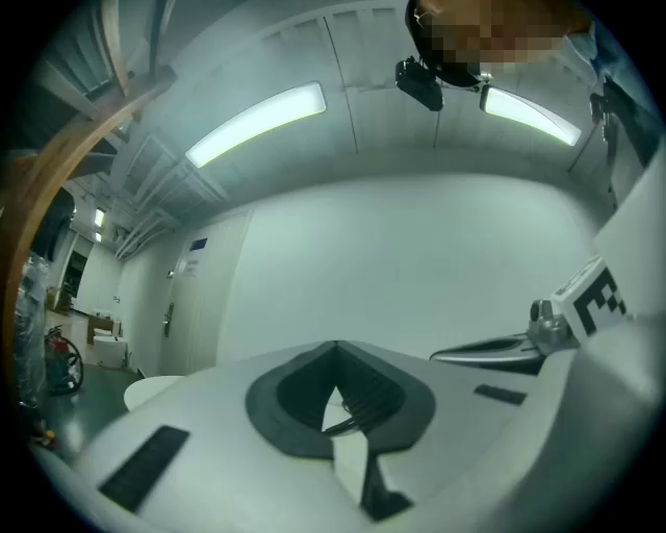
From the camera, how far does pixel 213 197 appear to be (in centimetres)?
120.0

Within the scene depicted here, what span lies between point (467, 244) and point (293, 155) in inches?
55.01

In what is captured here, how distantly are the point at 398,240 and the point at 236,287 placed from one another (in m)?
0.97

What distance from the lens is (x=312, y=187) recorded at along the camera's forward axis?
107.9 centimetres

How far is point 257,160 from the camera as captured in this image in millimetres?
1137

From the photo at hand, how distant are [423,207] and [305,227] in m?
0.72

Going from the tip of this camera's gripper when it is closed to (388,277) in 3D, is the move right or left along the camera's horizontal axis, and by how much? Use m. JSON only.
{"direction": "right", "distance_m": 0.256}

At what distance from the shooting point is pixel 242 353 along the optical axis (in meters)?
0.70

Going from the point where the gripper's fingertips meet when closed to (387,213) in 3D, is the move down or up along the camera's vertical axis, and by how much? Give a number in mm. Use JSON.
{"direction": "up", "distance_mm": 356}

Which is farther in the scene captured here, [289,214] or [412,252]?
[289,214]

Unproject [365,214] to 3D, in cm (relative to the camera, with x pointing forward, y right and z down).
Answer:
(89.0, 19.0, -30.1)

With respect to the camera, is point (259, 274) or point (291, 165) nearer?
point (259, 274)

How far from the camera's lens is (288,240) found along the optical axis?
929 mm

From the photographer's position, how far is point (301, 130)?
0.94 metres

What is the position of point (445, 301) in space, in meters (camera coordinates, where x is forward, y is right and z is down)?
(0.621, 0.515, 0.163)

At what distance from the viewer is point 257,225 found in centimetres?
103.8

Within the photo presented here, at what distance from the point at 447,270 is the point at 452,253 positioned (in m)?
0.10

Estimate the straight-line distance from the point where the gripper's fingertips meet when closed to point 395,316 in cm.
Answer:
62.8

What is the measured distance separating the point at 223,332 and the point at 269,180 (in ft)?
4.10

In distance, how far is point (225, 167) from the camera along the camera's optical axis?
3.679 feet

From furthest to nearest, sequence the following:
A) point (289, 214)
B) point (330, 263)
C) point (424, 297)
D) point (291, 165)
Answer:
point (291, 165) > point (289, 214) > point (330, 263) > point (424, 297)

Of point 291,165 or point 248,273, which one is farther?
point 291,165

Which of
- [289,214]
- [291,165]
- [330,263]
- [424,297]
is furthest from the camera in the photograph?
[291,165]

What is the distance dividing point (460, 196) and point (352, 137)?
893mm

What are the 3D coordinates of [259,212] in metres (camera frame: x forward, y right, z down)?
(1.088, -0.557, -0.400)

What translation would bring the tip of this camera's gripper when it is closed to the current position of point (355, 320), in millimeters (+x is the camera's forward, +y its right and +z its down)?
(575, 91, 193)

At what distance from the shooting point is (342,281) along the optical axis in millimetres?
767
